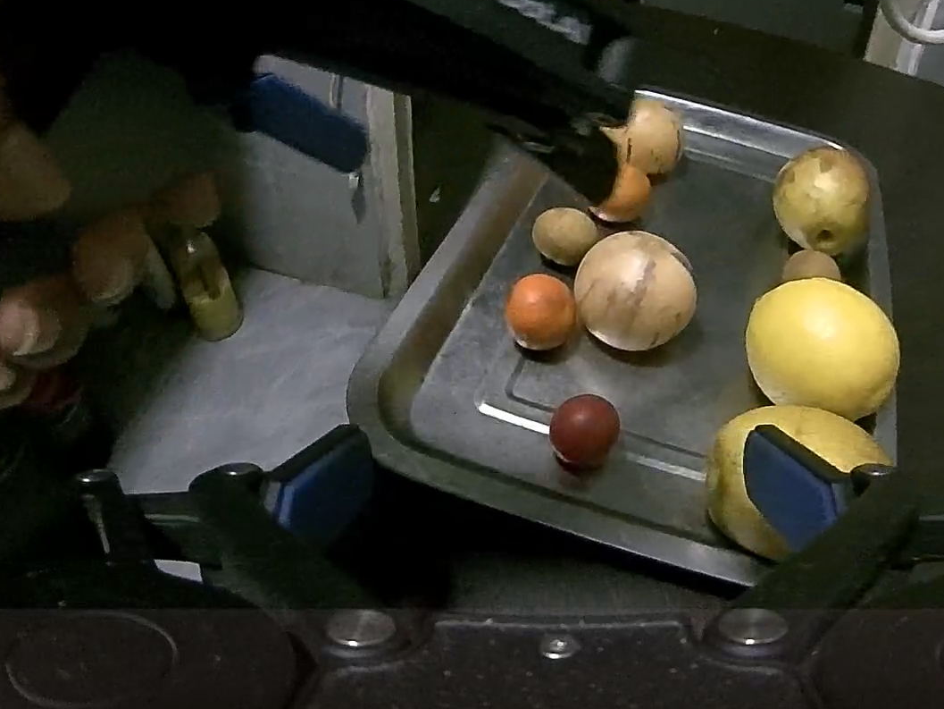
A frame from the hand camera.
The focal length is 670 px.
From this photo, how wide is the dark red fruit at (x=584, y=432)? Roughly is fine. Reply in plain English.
It's about 25 millimetres across.
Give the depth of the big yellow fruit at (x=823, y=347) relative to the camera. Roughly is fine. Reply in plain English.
I'd estimate 230 millimetres.
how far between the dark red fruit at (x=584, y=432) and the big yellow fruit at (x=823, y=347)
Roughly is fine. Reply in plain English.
The distance is about 92 millimetres.
